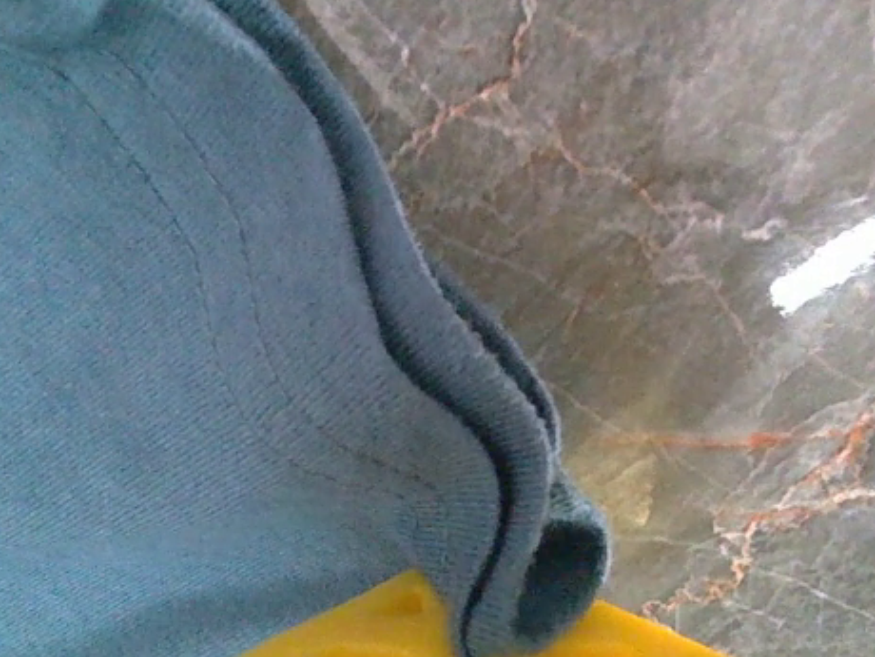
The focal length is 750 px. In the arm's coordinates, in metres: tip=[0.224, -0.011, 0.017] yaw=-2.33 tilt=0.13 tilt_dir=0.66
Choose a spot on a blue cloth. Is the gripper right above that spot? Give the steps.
Blue cloth: at (179, 395)
Going straight down, the gripper lands at: (484, 579)
Offset right in the image ≈ -0.036 m
Offset up in the image ≈ 0.026 m
Image right, in the arm's axes = (cos(yaw), sin(yaw)) = (cos(-2.33), sin(-2.33)) = (-0.688, -0.725)
Image up, in the arm's axes = (-sin(yaw), cos(yaw)) = (0.725, -0.688)
Move = offset right · image right + offset up · image up = -0.036 · (-0.688, -0.725) + 0.026 · (0.725, -0.688) = (0.044, 0.008) m
Target = tip + move = (0.224, -0.011) + (0.044, 0.008) = (0.268, -0.003) m
Length of the move = √(0.044² + 0.008²) = 0.045 m
Lined up (within 0.02 m)? 0.045 ≥ 0.02, so no
